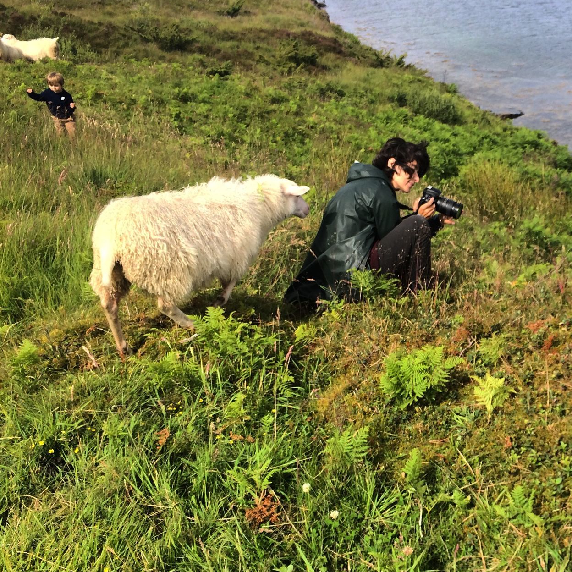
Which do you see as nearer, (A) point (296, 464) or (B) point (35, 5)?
(A) point (296, 464)

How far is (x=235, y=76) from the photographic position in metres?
15.6

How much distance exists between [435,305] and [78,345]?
2.61 m

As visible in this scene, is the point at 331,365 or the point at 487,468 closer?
the point at 487,468

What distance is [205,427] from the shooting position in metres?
2.64

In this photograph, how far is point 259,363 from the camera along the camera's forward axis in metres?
3.03

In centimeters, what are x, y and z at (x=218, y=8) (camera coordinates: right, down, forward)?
(-451, -1862, 3196)

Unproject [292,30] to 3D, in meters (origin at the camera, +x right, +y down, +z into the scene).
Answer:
(0.39, -14.87, 27.63)

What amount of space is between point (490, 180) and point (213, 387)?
24.5 ft

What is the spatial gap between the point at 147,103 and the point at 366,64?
16.2 metres

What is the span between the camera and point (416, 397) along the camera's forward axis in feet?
8.86

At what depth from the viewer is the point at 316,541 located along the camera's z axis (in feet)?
7.04

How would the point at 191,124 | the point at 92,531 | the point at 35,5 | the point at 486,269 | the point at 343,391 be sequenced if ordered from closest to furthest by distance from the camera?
the point at 92,531 < the point at 343,391 < the point at 486,269 < the point at 191,124 < the point at 35,5

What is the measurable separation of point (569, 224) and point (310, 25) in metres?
28.3

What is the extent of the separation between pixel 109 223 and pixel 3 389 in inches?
46.8

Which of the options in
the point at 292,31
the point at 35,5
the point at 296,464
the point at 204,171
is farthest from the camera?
the point at 292,31

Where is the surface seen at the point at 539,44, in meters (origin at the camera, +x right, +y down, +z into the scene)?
(13.76, -13.14, 25.85)

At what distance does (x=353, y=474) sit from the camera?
2396 mm

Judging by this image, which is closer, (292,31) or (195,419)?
(195,419)

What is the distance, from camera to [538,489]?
7.44 ft

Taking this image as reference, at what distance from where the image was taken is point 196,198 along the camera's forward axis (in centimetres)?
370

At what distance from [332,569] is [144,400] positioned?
4.53ft

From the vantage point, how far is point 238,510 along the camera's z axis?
7.44 feet
